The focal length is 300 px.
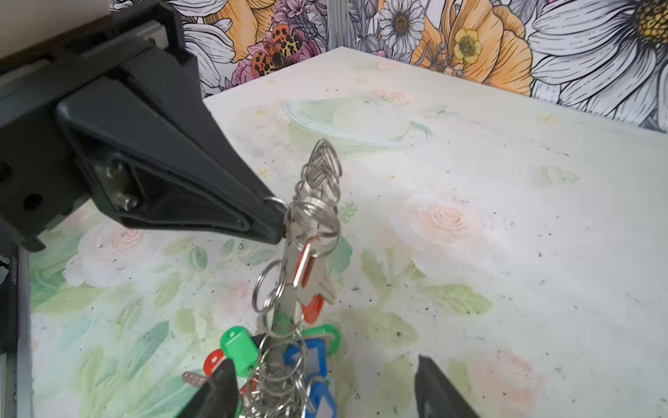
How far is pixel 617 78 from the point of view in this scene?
0.448 metres

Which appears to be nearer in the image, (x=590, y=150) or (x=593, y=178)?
(x=593, y=178)

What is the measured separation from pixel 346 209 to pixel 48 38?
28.2cm

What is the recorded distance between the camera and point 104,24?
4.48 inches

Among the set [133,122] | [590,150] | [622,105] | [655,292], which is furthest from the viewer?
[622,105]

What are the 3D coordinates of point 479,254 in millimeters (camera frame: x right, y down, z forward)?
(141, 41, 296)

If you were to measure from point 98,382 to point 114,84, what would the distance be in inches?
9.67

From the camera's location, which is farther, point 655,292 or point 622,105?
point 622,105

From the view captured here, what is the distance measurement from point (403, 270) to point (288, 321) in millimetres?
182

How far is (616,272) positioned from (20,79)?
0.403m

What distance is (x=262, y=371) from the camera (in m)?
0.138

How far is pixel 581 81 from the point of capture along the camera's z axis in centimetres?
48.1

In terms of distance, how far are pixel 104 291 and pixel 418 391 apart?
1.092 feet

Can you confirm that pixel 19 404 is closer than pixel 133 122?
No

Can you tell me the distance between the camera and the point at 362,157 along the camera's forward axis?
0.423 metres

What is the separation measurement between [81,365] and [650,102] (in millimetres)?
735

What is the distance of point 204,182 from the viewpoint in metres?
0.107

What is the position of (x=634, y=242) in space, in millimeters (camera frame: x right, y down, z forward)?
(286, 29, 293)

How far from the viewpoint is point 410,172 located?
0.392 meters

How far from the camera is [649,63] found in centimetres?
41.8

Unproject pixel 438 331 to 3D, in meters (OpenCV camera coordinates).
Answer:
(0.085, 0.092, 0.247)

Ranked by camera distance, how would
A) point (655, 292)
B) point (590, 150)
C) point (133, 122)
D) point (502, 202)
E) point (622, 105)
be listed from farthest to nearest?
point (622, 105), point (590, 150), point (502, 202), point (655, 292), point (133, 122)

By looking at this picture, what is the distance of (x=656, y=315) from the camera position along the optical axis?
244 millimetres
